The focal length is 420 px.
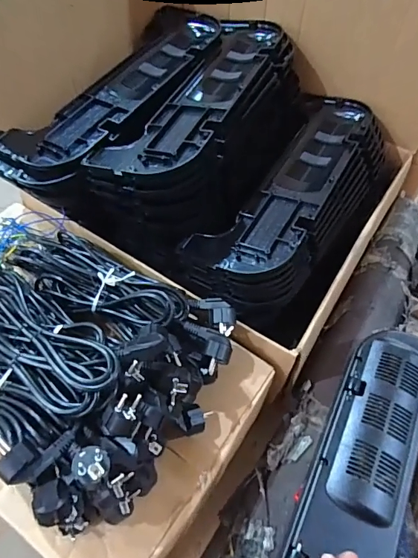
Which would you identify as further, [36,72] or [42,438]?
[36,72]

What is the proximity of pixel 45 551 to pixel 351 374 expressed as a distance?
1.459 feet

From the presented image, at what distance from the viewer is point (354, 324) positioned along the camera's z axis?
707 millimetres

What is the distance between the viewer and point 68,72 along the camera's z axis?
77.1 centimetres

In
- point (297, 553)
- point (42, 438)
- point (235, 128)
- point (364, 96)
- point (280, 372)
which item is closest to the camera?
point (42, 438)

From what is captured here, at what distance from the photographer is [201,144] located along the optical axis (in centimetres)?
59.5

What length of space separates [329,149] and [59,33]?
0.521 metres

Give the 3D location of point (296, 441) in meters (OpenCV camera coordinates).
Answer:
(0.125, 0.232, 0.595)

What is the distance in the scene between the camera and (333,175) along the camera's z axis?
698 millimetres

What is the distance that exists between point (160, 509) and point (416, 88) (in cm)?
81.2

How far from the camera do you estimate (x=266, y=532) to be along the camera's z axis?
53.3cm

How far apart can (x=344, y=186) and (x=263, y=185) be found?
13.8 cm

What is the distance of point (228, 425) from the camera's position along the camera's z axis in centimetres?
54.4

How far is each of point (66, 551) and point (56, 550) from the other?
11mm

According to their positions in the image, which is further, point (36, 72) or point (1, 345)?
point (36, 72)

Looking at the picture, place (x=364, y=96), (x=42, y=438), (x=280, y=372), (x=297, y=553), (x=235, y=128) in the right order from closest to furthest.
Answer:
(x=42, y=438), (x=297, y=553), (x=280, y=372), (x=235, y=128), (x=364, y=96)

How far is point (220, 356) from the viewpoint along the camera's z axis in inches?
20.42

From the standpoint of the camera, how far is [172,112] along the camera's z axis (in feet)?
2.187

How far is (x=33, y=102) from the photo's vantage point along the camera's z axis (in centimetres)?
72.5

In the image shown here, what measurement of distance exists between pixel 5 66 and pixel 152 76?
0.242m

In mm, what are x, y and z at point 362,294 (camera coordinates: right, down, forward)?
(275, 29, 747)

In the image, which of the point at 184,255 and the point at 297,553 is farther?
the point at 184,255

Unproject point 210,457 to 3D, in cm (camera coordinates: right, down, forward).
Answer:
(0.2, 22.4, 52.3)
